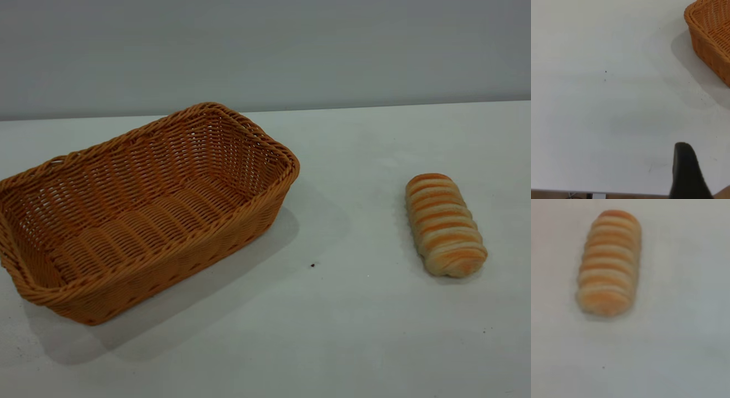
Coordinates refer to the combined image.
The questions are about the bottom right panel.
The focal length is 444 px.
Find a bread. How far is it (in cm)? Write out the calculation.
Position in the image: (608, 263)
Endpoints: (582, 259), (640, 268)
Span in pixels = √((640 - 582)² + (268 - 259)²) = 59 px
Actual span ≈ 6.6 cm
Distance from the camera = focal length × actual span / span in pixels = 444 × 6.6 / 59 = 49.7 cm
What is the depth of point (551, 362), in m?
0.47
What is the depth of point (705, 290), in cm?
54.2
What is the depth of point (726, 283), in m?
0.55
